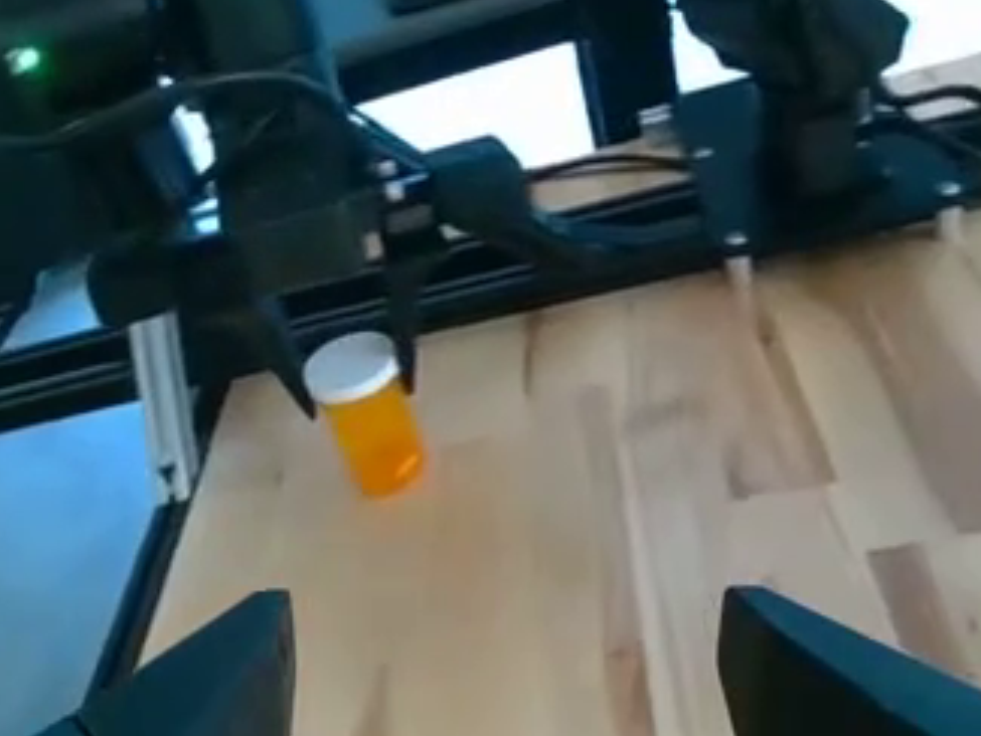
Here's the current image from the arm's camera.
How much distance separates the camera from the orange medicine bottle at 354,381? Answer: 43.9 cm
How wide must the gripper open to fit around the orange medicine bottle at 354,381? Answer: 3.7 cm
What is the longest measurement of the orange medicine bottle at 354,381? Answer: 7.8 cm
